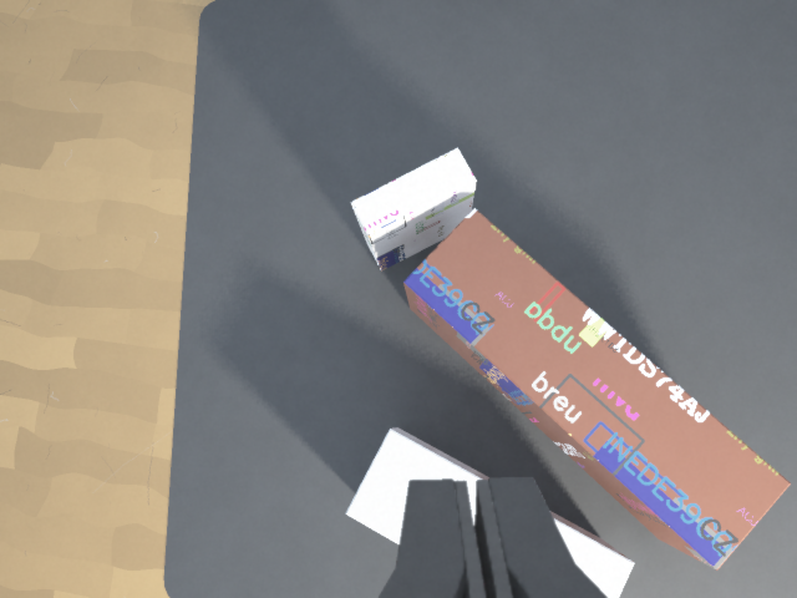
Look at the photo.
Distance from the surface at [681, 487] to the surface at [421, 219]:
0.17 m
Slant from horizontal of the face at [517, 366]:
0 deg
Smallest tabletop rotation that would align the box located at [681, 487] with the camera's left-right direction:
44 deg
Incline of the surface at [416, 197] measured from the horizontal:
0 deg
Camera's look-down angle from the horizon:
79 deg
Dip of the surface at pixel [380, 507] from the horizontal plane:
0 deg
